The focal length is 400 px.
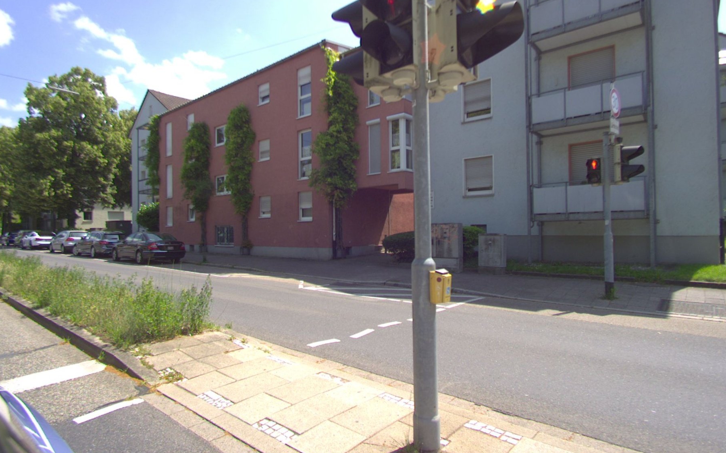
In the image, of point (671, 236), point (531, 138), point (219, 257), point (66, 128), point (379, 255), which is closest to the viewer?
point (671, 236)

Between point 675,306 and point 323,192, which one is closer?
point 675,306

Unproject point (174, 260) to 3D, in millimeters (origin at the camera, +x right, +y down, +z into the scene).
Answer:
(-8844, 1555, 18609)

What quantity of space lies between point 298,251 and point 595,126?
12349 millimetres

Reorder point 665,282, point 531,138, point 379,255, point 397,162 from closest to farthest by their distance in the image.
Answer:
point 665,282 → point 531,138 → point 397,162 → point 379,255

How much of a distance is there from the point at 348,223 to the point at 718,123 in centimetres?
1255

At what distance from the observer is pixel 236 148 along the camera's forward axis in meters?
20.2

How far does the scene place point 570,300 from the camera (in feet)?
28.5

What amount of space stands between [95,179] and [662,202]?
4301 cm

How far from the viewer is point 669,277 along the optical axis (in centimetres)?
985

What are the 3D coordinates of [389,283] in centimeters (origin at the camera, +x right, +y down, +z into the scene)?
(74, 157, 1149)

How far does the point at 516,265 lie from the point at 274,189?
11.6m

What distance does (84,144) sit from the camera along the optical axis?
35.9 metres

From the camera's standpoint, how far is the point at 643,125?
11.9 metres

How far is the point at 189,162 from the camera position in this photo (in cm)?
2367

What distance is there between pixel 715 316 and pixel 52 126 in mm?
49343

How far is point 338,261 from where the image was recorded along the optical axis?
17220 mm

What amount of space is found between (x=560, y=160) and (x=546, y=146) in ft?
2.20

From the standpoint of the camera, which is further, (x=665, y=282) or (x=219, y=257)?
(x=219, y=257)

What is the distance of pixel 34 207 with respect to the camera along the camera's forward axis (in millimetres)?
36609

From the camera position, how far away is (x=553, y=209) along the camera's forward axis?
12.2 meters

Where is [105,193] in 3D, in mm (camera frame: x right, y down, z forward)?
(-26479, -3267, 40594)

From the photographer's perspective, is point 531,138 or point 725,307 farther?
point 531,138
